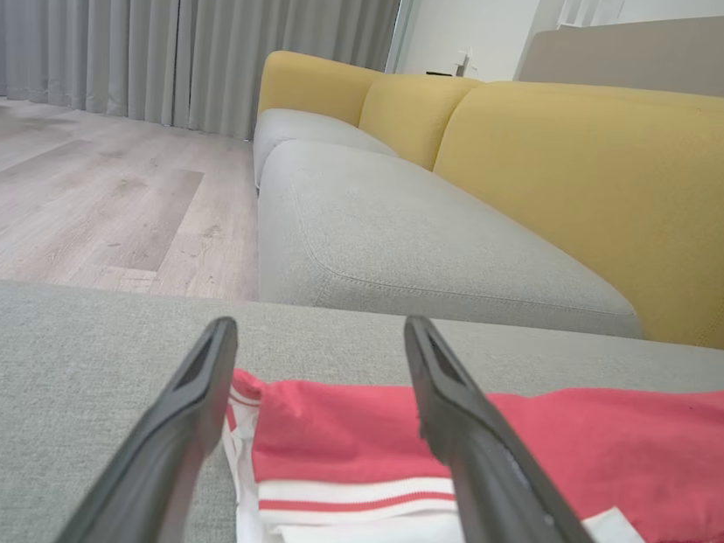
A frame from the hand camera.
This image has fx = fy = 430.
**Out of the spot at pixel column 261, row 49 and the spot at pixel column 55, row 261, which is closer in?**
Looks like the spot at pixel column 55, row 261.

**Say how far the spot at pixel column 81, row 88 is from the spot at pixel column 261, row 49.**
It's about 134 centimeters.

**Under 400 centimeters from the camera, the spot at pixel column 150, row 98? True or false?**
true

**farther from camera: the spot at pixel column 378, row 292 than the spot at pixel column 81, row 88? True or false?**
false

